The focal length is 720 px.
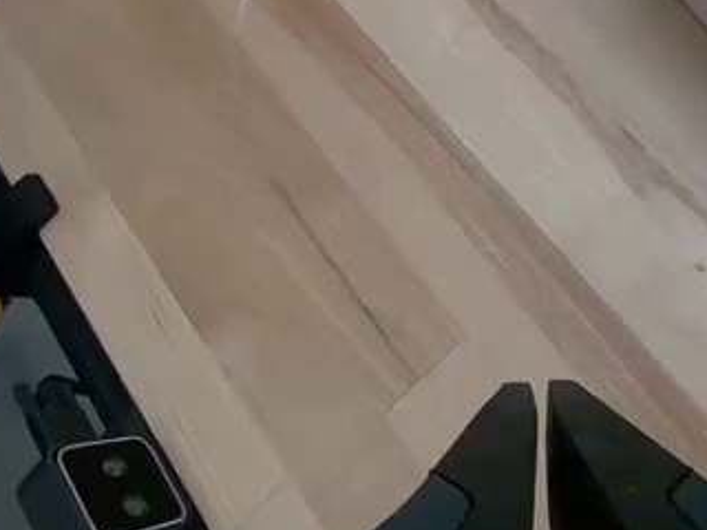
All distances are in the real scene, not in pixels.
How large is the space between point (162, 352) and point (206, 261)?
0.045 metres

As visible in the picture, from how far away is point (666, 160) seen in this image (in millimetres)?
243

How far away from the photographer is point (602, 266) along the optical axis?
0.812 ft

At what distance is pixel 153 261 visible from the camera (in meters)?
0.344

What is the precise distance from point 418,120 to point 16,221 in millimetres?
213

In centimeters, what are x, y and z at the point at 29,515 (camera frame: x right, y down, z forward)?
(-11.7, 9.3, 28.3)

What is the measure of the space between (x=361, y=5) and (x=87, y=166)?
158mm

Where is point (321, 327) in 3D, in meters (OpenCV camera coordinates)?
(-0.012, 0.026, 0.297)

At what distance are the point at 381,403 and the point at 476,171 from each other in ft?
0.320

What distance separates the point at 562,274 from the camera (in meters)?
0.254

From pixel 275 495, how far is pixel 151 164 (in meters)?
0.164

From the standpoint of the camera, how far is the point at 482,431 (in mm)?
83

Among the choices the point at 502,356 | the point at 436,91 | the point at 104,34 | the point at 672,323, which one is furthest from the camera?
the point at 104,34

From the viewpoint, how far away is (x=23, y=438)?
151.0cm

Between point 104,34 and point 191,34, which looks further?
point 104,34

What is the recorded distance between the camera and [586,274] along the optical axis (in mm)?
249

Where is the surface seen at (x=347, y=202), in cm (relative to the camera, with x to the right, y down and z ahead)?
(-0.1, -2.6, 30.1)

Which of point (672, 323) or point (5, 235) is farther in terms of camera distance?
point (5, 235)

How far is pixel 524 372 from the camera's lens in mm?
255

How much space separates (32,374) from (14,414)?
8.8 centimetres

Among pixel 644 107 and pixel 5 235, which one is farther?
pixel 5 235

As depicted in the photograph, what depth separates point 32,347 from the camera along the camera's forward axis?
1534mm

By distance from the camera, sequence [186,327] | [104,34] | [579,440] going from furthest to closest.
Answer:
[104,34], [186,327], [579,440]
